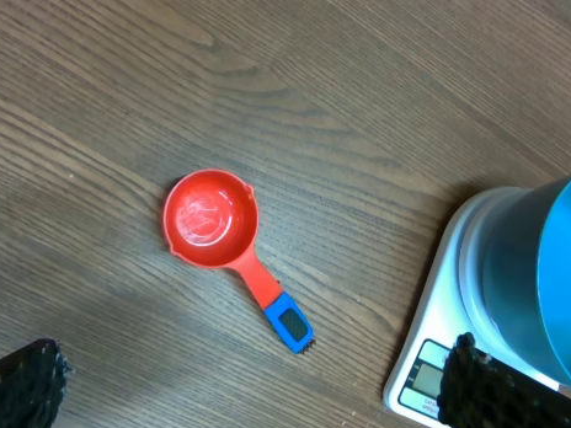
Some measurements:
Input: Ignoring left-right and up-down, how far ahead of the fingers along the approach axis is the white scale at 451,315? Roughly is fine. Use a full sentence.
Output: The approach depth from the fingertips to the white scale at 451,315 is about 181 millimeters.
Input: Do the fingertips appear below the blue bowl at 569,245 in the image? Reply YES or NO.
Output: YES.
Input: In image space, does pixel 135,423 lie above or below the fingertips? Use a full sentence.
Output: Pixel 135,423 appears below the fingertips in the photo.
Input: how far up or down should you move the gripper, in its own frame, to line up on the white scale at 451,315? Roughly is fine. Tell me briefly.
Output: It's 134 millimeters down.
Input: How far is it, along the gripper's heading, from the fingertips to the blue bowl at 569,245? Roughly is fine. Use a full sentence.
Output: The axial distance from the jaws to the blue bowl at 569,245 is 220 millimeters.
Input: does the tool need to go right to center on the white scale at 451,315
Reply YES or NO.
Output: YES
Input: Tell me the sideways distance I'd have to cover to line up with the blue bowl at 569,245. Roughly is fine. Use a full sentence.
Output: To line the gripper up with the blue bowl at 569,245, it needs to move 260 millimeters right.
